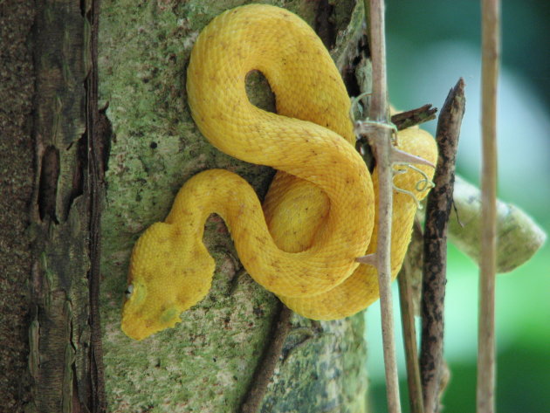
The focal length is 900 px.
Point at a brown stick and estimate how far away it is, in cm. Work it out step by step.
Location: (414, 117)
Edge pixels: (392, 122), (436, 110)
Apparent size = sqrt((436 - 392)**2 + (122 - 110)**2) = 46 px
Real size ~ 1.4 cm
Distance from the camera = focal length * real size / apparent size = 900 * 1.4 / 46 = 27.4 cm
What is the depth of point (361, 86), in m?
0.270
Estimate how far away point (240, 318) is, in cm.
25.4
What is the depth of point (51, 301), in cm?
22.6
